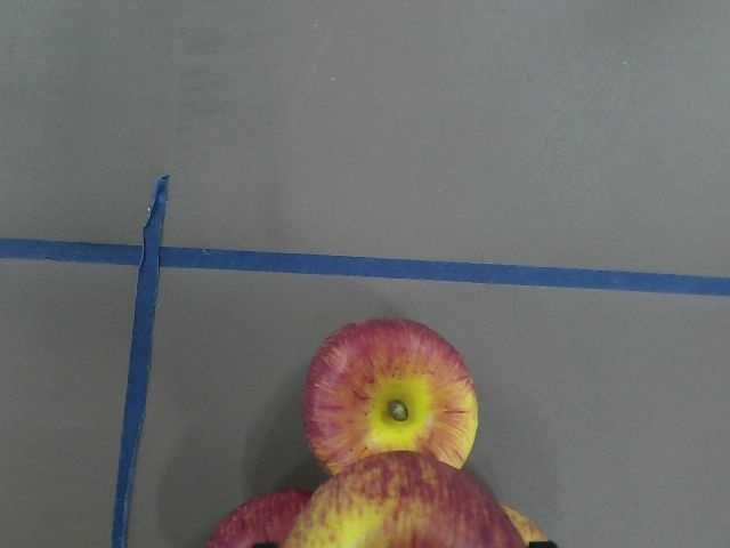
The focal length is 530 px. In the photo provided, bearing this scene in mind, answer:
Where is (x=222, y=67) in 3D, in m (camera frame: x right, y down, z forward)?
(-0.071, -0.104, 0.265)

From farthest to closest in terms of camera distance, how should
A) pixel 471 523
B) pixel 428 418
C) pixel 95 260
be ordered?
pixel 95 260, pixel 428 418, pixel 471 523

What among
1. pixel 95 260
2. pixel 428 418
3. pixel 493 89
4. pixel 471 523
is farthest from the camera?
pixel 493 89

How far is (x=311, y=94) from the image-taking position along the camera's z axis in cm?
26.6

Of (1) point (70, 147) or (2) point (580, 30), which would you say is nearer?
(1) point (70, 147)

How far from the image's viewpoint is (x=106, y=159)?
25.6cm

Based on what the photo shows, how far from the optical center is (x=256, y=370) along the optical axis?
24.6 centimetres

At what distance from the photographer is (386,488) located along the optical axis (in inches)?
5.21

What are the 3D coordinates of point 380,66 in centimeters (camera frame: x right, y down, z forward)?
(0.8, -10.6, 26.9)

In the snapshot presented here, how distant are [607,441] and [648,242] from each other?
0.328 ft

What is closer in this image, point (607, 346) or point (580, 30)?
point (607, 346)

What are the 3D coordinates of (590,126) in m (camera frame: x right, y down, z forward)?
(0.116, -0.077, 0.271)

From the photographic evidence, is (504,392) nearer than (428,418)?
No

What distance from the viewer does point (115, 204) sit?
0.254 metres

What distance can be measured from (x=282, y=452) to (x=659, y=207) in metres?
0.221

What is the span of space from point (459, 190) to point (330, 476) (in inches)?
5.89

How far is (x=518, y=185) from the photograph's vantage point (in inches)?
10.44

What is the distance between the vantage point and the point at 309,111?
0.265 m

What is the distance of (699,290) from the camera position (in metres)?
0.263

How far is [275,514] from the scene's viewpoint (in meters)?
0.194

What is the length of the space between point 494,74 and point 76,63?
209 mm

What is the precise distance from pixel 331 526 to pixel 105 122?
22.2cm

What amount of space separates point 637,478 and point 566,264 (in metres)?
0.107
